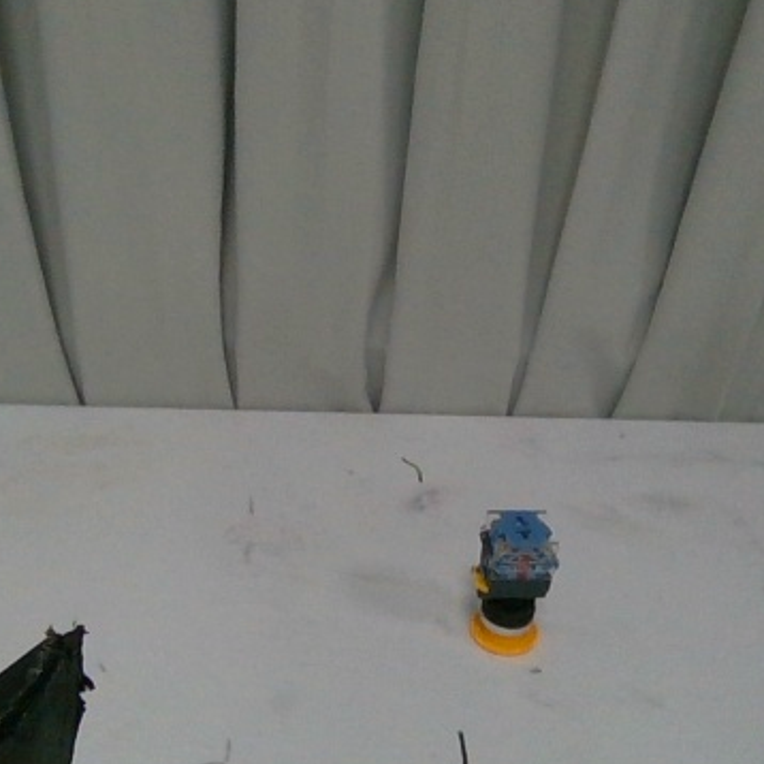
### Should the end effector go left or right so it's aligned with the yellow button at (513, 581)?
right

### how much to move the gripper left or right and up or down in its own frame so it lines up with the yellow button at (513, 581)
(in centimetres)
right 8.0 centimetres, then down 20.2 centimetres

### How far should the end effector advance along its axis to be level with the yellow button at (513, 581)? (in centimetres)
approximately 27.1 centimetres

